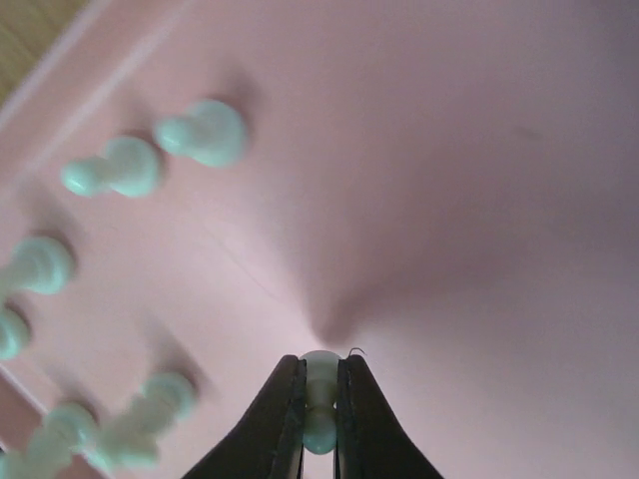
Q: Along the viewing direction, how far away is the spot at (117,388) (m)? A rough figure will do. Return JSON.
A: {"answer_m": 0.13}
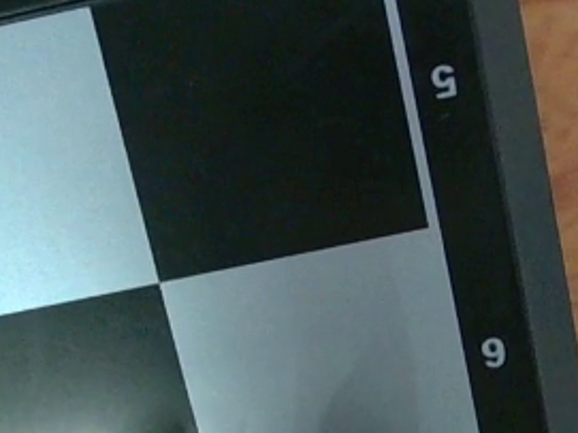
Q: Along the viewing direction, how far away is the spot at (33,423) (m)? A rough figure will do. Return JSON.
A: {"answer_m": 0.10}
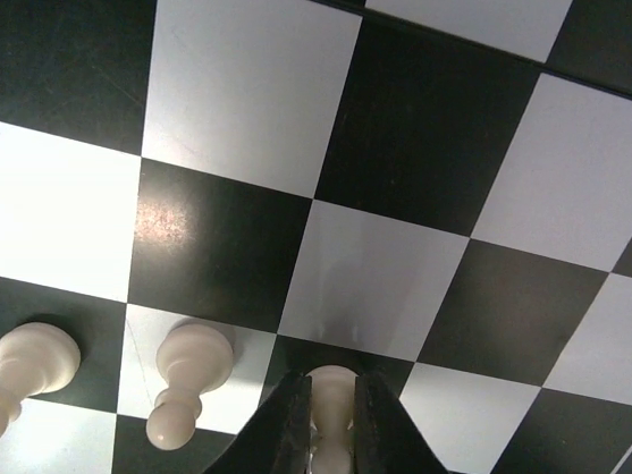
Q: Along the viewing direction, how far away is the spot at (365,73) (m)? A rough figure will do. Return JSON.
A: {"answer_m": 0.07}
